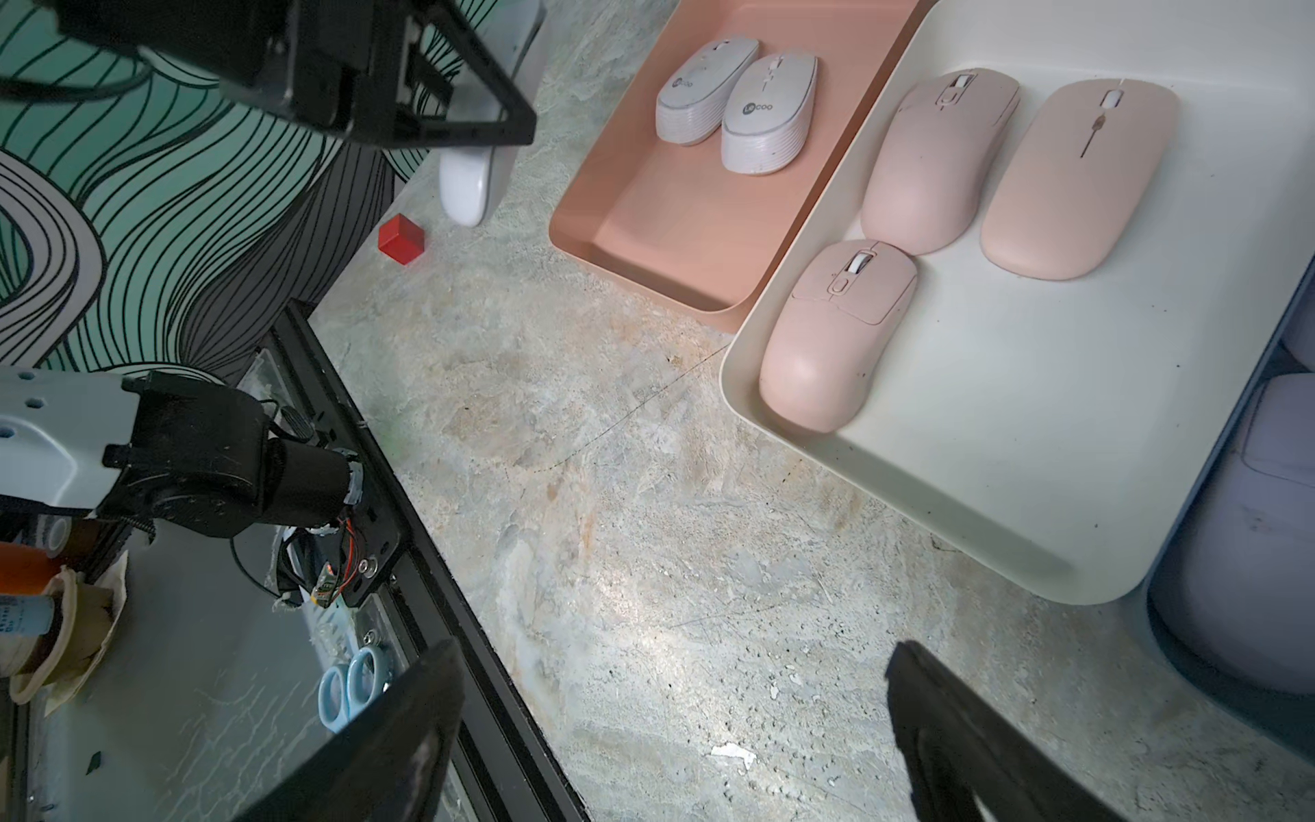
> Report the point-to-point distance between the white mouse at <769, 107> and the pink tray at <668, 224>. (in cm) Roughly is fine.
10
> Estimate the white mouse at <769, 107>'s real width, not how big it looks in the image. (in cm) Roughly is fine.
6
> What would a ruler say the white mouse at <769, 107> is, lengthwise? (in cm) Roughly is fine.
9
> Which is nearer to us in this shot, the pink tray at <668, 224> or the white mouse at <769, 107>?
white mouse
